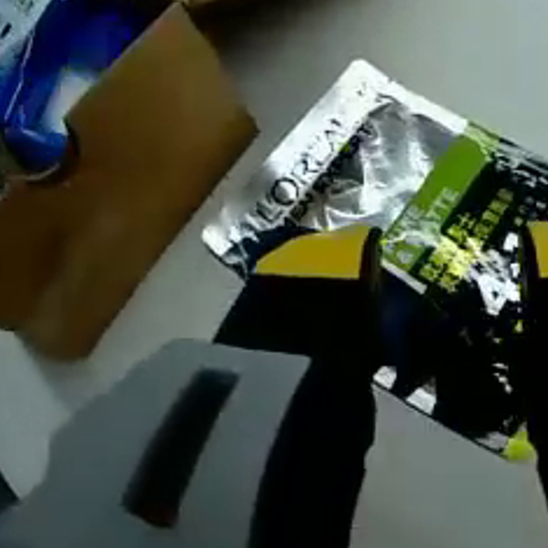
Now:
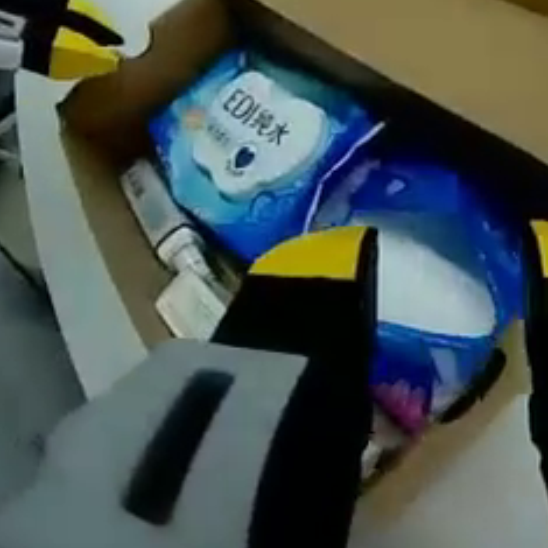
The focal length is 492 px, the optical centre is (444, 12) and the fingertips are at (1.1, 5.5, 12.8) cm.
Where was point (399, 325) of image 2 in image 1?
[47, 129]
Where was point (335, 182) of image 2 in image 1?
[46, 30]
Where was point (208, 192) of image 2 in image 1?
out of view
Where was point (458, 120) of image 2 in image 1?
out of view
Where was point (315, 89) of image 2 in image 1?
out of view
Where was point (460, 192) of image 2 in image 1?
[114, 27]
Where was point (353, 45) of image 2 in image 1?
out of view
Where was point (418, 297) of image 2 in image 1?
[61, 107]
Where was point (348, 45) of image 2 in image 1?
out of view
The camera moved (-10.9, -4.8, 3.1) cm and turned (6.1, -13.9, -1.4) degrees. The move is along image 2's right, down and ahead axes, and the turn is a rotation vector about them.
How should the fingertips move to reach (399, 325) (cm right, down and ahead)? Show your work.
In image 1: (47, 129)
Lens distortion: too large to triangulate
Depth by eye ≈ 15.6 cm
Right of the camera ≈ -1.7 cm
Down from the camera ≈ 11.7 cm
From the fingertips = (right, down, depth) - fingertips = (-1.7, 11.7, 15.6) - (1.1, 5.5, 12.8) = (-2.8, 6.2, 2.8) cm
Would closing now pinch that exact spot? no
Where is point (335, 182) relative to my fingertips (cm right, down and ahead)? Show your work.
In image 1: (46, 30)
Lens distortion: too large to triangulate
Depth by eye ≈ 21.9 cm
Right of the camera ≈ -5.2 cm
Down from the camera ≈ 8.0 cm
From the fingertips = (right, down, depth) - fingertips = (-5.2, 8.0, 21.9) - (1.1, 5.5, 12.8) = (-6.3, 2.5, 9.1) cm
Would closing now pinch that exact spot? no
